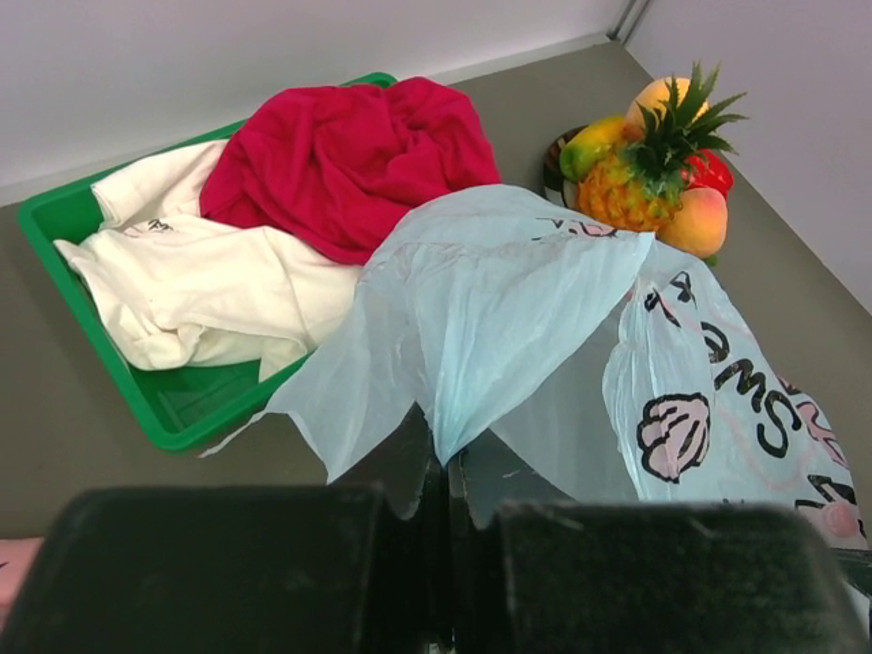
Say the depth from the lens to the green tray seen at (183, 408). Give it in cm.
43.2 centimeters
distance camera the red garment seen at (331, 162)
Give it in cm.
49.5 centimeters
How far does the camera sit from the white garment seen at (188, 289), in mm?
445 millimeters
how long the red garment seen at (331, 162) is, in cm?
26.5 centimeters
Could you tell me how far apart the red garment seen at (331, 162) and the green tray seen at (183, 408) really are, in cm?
25.3 centimeters
